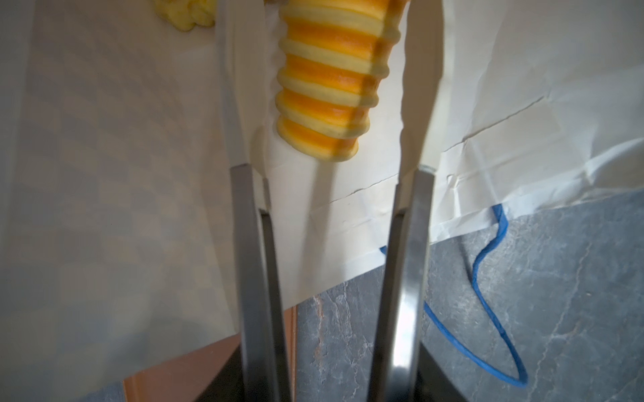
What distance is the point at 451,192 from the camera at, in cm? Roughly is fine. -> 17 centimeters
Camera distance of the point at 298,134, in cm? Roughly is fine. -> 14 centimeters
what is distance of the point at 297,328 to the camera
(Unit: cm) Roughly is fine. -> 23 centimeters
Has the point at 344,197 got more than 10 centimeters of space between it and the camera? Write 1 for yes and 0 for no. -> 1
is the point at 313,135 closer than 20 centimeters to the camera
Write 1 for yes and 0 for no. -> 1
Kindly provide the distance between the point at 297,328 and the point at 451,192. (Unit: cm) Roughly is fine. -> 19 centimeters
